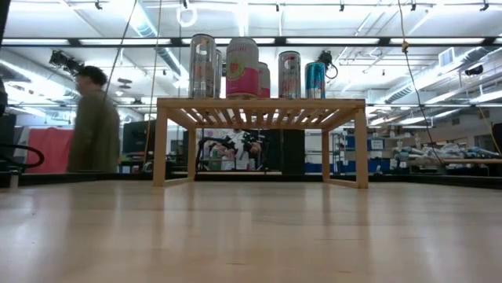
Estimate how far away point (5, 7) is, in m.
0.407
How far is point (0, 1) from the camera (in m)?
0.397
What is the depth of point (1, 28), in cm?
40.6
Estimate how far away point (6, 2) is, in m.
0.408
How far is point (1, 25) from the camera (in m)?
0.405
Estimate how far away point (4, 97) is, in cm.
41.1
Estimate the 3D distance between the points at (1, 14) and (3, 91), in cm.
12.0
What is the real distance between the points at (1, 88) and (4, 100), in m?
0.020
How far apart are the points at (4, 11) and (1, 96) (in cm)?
13.5
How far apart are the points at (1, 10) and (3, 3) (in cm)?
1.3
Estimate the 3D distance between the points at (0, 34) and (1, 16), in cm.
2.9
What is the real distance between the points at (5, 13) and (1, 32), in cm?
3.1
